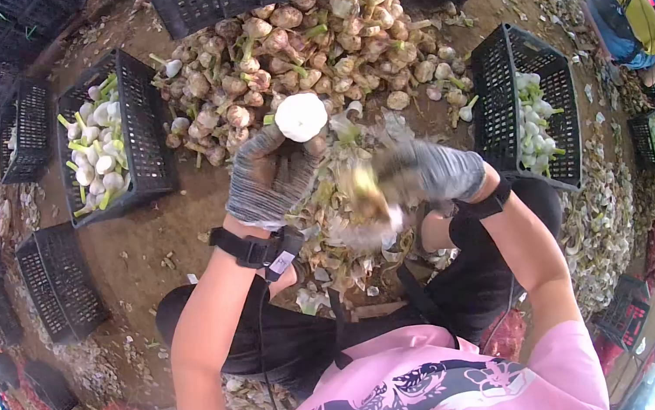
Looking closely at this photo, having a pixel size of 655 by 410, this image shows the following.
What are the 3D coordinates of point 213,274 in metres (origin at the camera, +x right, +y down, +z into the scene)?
(-0.123, 0.074, 0.265)

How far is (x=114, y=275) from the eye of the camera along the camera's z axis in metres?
0.728

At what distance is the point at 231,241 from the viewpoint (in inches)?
10.84

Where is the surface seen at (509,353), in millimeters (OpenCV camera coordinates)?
(531, 407, 539)

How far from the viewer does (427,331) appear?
398 mm

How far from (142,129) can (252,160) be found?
1.831 feet

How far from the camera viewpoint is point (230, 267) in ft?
0.889

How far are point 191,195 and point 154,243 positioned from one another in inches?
8.42

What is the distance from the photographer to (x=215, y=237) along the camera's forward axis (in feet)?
0.916

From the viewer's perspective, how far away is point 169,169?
67.9 centimetres

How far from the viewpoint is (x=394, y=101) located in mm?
678

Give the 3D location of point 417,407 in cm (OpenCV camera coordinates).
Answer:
(9.5, 20.0, 20.0)

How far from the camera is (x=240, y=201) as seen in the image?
0.875 feet

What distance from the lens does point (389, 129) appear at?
0.726 metres
